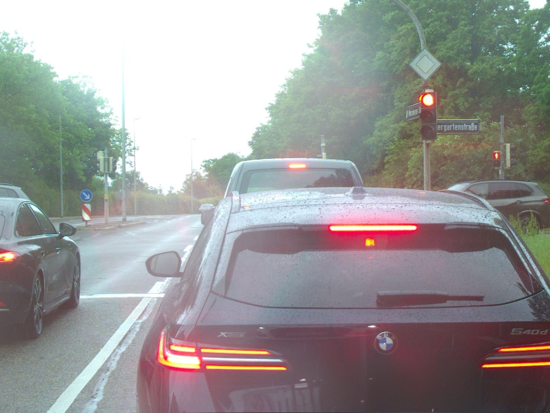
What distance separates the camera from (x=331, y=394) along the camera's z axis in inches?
164

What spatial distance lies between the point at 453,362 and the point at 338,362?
407 mm

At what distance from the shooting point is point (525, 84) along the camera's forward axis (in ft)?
189

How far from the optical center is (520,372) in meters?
4.15

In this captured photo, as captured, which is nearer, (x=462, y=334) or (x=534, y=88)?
(x=462, y=334)

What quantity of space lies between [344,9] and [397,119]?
1168 cm

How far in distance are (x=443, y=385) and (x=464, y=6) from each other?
5699 cm

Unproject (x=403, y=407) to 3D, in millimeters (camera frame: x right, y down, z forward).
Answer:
(448, 696, 4120)

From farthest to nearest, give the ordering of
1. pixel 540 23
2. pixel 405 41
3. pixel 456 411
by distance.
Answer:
1. pixel 405 41
2. pixel 540 23
3. pixel 456 411

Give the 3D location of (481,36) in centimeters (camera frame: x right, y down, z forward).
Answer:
(1018, -829, 5803)

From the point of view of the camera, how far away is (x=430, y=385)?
410 cm

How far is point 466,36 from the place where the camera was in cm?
5863

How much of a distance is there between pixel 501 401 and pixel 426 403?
0.26 meters

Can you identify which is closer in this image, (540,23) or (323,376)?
(323,376)

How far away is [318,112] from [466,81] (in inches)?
382

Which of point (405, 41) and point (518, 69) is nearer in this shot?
point (518, 69)

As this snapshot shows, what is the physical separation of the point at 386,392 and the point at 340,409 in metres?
0.17

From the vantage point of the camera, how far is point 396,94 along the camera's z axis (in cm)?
6370

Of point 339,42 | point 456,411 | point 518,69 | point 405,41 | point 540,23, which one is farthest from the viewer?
point 339,42

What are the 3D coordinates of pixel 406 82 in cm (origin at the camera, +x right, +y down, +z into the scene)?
(707, -660, 6307)

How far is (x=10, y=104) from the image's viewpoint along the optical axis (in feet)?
262

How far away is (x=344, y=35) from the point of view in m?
67.2

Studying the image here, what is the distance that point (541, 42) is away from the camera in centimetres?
5299
